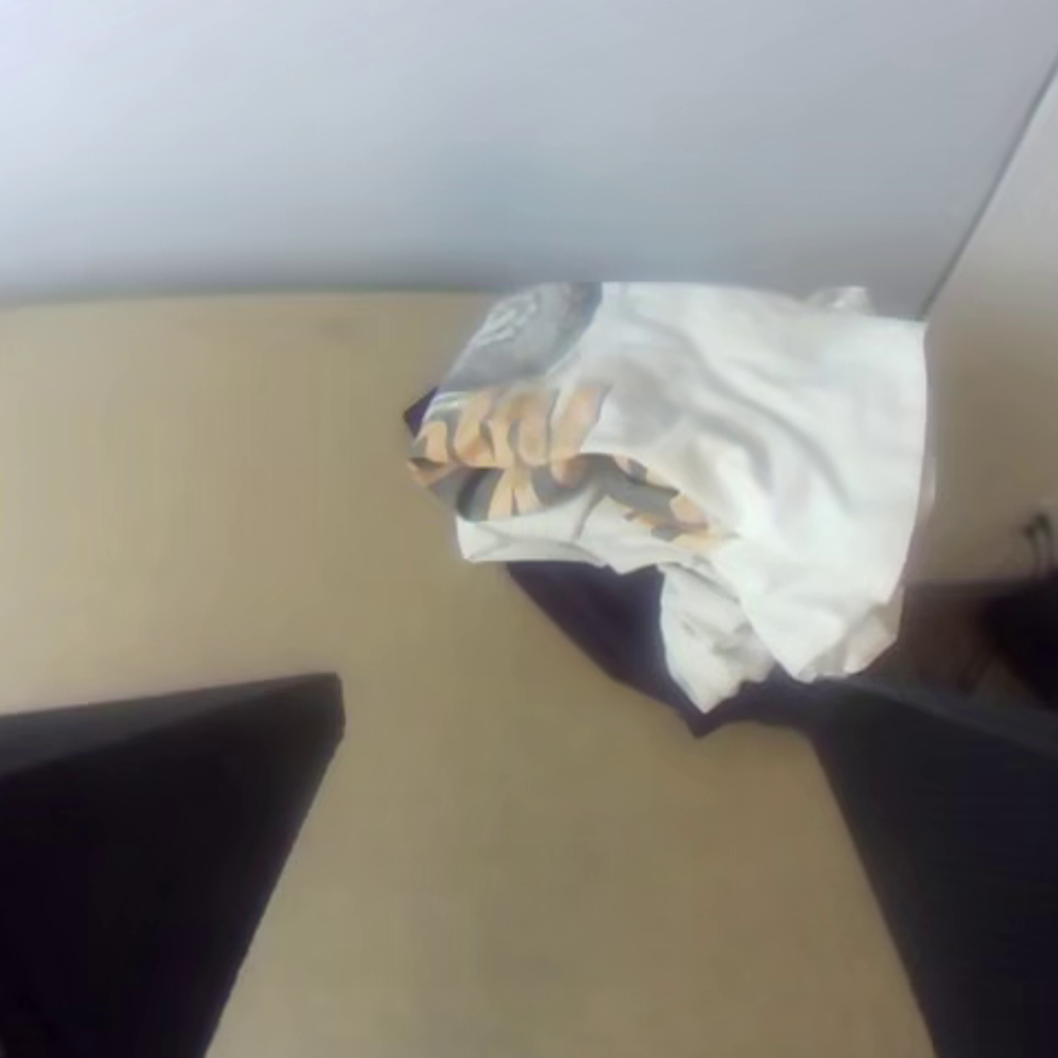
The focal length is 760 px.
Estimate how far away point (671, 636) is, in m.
0.39
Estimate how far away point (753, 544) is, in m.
0.33
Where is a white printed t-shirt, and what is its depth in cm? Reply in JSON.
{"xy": [779, 421], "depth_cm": 34.5}
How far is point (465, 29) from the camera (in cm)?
48.4
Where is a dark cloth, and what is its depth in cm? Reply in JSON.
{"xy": [614, 627], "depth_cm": 41.1}
